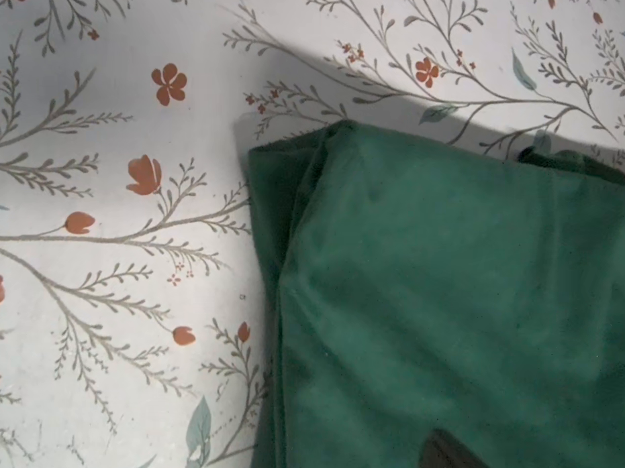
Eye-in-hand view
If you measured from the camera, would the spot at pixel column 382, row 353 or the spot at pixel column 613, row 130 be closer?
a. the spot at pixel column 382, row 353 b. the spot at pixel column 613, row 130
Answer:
a. the spot at pixel column 382, row 353
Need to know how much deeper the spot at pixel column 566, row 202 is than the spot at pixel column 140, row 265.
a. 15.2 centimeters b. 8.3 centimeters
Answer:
b. 8.3 centimeters
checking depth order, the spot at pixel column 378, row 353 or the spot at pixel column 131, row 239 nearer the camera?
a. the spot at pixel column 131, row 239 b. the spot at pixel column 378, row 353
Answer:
a. the spot at pixel column 131, row 239
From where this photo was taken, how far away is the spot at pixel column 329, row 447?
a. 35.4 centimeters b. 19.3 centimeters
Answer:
b. 19.3 centimeters
